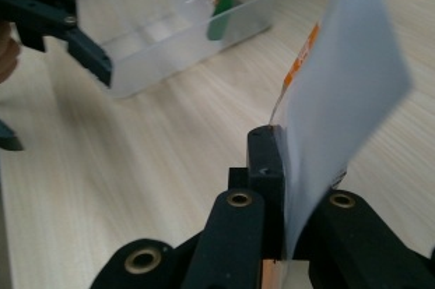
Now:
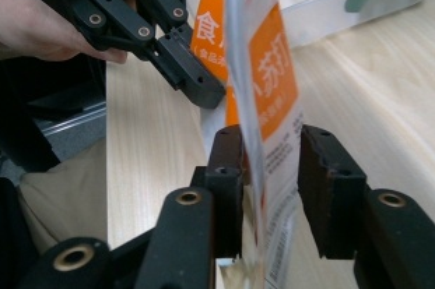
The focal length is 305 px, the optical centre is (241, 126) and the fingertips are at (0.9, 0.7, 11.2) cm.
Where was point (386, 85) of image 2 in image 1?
[247, 96]
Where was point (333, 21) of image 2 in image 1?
[203, 48]
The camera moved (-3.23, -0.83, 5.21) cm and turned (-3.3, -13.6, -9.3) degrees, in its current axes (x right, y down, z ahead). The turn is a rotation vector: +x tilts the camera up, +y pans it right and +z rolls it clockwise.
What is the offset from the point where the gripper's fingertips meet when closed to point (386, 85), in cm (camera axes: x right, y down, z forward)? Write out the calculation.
Same point in image 1: (247, 96)
Lens distortion: small
Corrected for the turn = (247, 96) rotated by (3.3, 13.6, 9.3) degrees = (328, 84)
Parallax in x = 328 - 386 = -58 px
Pixels from centre = 328 - 241 = 87 px
Depth = (focal length · move right - pixels from centre · move ahead) / parallax = (305 · (-3.23) - 87 · 5.21) / (-58) = (-985.15 - 453.27) / (-58) = -1438.42 / (-58) = 24.8 cm
Right of the camera = (x - centre x) · depth / focal length = (386 - 241) · 24.8 / 305 = 11.8 cm
Down from the camera = (y - centre y) · depth / focal length = (85 - 126) · 24.8 / 305 = -3.3 cm
Offset = (right, down, depth) - fingertips = (11.8, -3.3, 24.8) - (0.9, 0.7, 11.2) = (10.9, -4.0, 13.6) cm
Between the fingers? no
